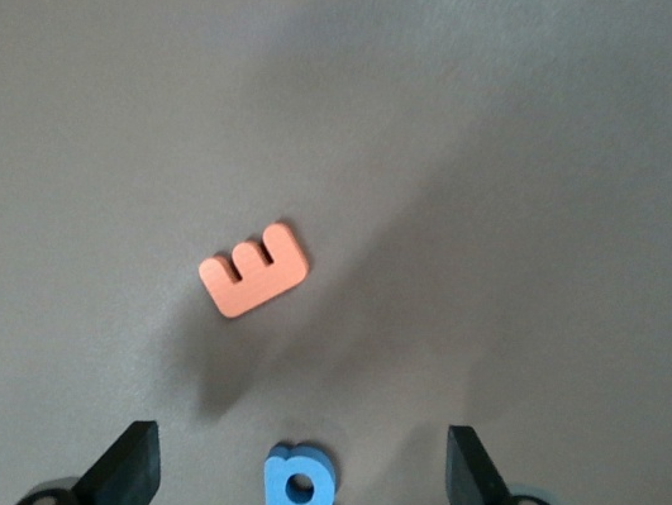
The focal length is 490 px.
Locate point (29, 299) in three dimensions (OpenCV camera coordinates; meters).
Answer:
(-0.107, 0.016, 0.169)

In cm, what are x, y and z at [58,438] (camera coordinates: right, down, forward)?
(-10.1, 6.8, 17.5)

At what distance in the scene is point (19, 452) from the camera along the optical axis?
0.18m

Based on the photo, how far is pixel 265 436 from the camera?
171mm

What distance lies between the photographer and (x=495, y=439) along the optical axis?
16.7cm

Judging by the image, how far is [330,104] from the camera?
15.7cm

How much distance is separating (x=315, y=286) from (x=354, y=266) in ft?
0.05

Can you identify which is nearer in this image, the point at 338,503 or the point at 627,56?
the point at 627,56

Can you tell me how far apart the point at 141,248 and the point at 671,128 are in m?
0.17

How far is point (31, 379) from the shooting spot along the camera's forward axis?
0.17m

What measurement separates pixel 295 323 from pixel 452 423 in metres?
0.06

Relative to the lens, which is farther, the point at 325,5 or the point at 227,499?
the point at 227,499

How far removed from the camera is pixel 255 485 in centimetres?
17.3

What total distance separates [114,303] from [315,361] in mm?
72

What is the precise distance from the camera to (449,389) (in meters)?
0.17

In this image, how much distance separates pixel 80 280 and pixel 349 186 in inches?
3.85

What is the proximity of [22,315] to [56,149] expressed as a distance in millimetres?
59

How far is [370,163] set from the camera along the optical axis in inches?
6.24

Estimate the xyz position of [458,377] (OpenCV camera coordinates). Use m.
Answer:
(0.042, 0.043, 0.165)

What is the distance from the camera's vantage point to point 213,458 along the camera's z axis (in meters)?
0.17
